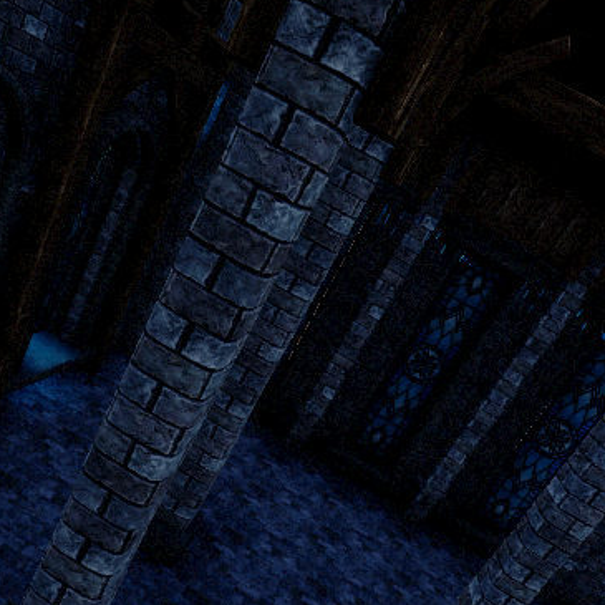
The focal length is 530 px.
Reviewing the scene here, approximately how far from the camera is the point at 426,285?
10600 millimetres

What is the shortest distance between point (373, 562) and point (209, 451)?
4518 mm

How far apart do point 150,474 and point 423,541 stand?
9.05 metres

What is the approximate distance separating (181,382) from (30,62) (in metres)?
4.59

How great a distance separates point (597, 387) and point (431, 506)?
4.05 meters

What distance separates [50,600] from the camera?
333 cm

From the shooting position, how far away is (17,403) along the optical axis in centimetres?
820

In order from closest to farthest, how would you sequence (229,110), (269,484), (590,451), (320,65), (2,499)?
(320,65), (590,451), (2,499), (269,484), (229,110)

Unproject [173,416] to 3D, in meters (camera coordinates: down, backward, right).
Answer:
(0.68, -3.00, -0.76)

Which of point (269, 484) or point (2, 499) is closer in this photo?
point (2, 499)

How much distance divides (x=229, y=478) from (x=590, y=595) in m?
7.96

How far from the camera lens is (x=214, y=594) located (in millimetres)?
6571

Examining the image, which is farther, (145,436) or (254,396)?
(254,396)

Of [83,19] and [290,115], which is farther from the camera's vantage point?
[83,19]

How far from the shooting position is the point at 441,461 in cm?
1070

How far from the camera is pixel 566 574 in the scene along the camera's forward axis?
1052 cm

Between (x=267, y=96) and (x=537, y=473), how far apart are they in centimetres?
1066

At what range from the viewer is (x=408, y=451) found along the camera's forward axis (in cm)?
1095

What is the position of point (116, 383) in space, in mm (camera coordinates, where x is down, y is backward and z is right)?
(1649, -10277, -3693)

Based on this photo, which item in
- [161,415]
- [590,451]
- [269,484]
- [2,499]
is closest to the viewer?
[161,415]

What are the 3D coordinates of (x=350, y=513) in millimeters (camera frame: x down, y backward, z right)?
(4196, -10119, 937)

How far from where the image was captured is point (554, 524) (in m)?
5.76

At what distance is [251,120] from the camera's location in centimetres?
273
